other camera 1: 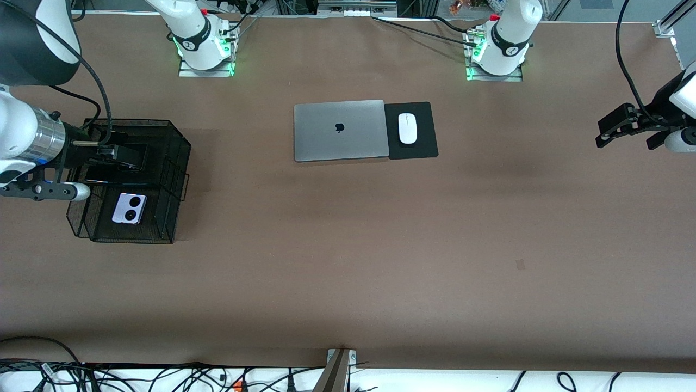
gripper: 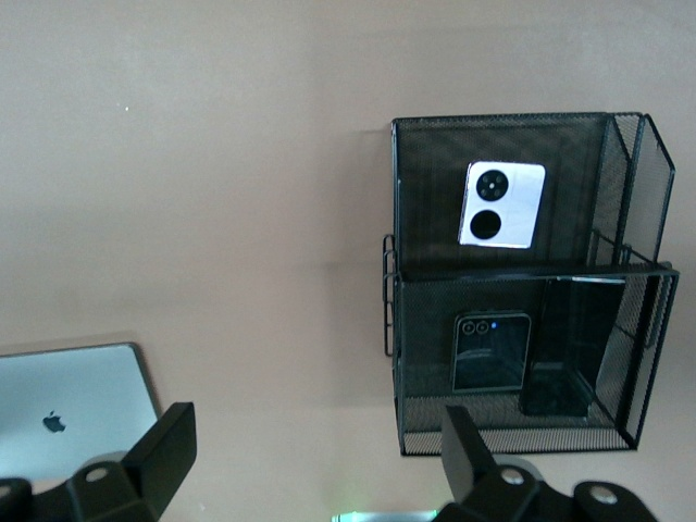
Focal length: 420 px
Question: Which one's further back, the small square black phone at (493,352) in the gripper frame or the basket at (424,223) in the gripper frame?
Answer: The basket.

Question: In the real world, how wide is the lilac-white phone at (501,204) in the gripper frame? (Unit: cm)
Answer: Approximately 7.7 cm.

